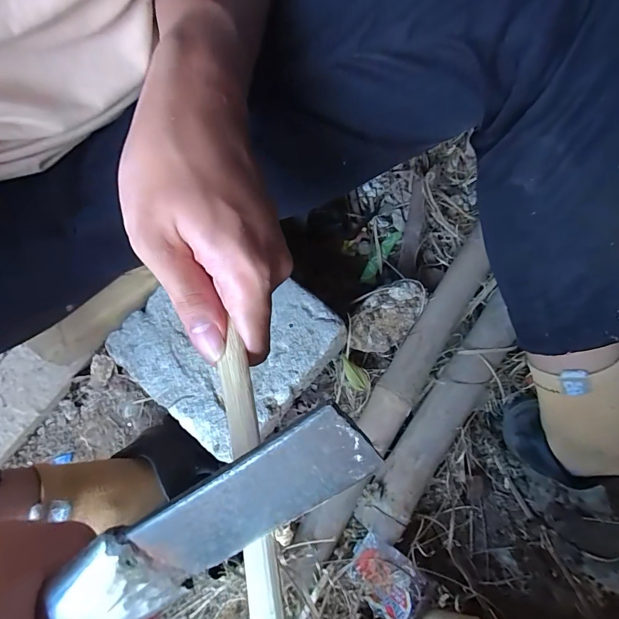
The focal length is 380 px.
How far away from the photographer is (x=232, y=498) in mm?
131

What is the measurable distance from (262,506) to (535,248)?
0.294 m

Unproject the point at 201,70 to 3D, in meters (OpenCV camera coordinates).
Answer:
(-0.048, -0.107, 0.181)

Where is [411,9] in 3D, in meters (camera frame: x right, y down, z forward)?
(0.061, -0.176, 0.235)

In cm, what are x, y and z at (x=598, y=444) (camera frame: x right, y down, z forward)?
(29.6, 13.9, 37.3)

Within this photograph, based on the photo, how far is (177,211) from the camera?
16.5cm

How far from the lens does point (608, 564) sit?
0.398 m

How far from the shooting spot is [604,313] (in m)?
0.317

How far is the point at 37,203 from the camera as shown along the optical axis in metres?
0.372

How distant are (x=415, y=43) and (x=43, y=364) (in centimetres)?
52.9

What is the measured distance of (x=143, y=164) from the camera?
0.170m

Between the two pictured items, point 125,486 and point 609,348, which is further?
point 125,486

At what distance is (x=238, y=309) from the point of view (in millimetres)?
177

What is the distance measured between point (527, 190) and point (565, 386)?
0.196m

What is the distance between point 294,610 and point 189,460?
19.6 centimetres

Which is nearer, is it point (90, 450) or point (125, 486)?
point (125, 486)

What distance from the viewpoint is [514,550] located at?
431 mm

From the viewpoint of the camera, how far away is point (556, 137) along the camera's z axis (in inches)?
10.39

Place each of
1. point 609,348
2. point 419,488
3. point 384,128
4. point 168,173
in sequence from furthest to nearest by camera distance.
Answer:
point 419,488 → point 609,348 → point 384,128 → point 168,173

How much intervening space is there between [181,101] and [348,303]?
1.167ft

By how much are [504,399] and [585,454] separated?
110mm

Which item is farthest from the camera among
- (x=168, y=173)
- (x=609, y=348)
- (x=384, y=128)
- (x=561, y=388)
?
(x=561, y=388)

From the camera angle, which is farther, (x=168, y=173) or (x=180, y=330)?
(x=180, y=330)
